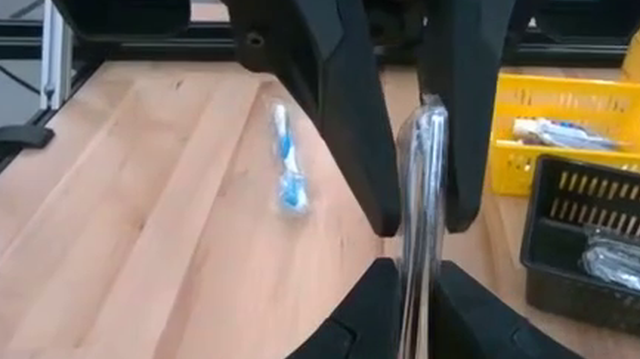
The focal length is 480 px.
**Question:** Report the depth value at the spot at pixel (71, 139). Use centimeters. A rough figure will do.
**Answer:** 48 cm

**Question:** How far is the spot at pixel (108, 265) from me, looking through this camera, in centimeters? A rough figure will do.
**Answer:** 35 cm

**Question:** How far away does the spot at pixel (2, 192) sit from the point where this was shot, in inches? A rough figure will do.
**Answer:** 17 in

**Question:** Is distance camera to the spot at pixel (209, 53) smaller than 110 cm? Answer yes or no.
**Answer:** yes

